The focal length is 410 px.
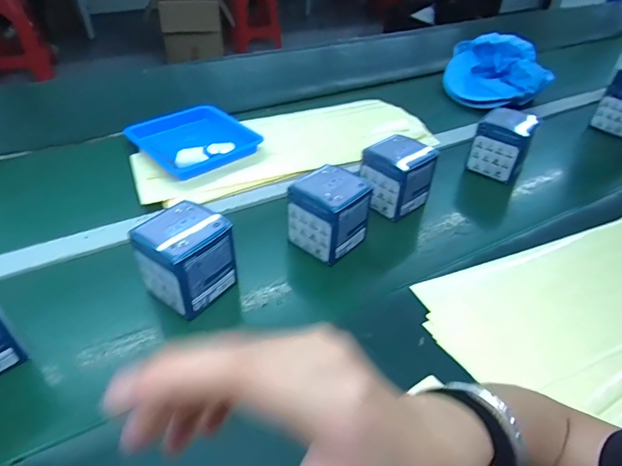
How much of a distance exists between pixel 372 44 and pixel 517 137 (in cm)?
76.8

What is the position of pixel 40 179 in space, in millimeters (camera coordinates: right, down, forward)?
(-436, -86, 669)

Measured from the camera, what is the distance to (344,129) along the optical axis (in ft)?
2.91

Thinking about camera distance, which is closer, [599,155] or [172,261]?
[172,261]

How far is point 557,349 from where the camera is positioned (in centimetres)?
74.0

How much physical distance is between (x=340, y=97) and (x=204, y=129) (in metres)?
0.50

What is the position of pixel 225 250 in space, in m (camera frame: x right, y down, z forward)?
(-0.098, 0.020, 0.474)

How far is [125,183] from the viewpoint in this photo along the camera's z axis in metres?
0.64

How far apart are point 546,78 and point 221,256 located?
2.750 feet

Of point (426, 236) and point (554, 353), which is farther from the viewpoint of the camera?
point (554, 353)

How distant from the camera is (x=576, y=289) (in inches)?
26.61

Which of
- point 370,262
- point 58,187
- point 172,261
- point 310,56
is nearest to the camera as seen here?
point 172,261

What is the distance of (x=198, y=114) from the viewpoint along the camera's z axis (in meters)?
0.76

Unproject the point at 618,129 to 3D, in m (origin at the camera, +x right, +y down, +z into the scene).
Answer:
(0.651, -0.220, 0.879)

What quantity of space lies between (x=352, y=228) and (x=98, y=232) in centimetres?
34.7

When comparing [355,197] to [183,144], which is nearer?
[355,197]

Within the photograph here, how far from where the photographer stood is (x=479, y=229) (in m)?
0.66

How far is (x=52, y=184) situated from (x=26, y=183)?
44 mm

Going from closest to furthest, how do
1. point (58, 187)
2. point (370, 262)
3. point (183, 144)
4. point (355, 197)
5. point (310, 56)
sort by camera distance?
1. point (355, 197)
2. point (370, 262)
3. point (58, 187)
4. point (183, 144)
5. point (310, 56)

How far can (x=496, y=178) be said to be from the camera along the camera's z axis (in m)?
0.72

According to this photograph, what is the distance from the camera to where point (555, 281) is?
670mm

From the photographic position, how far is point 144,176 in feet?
2.18

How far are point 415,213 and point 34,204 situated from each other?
23.27 inches
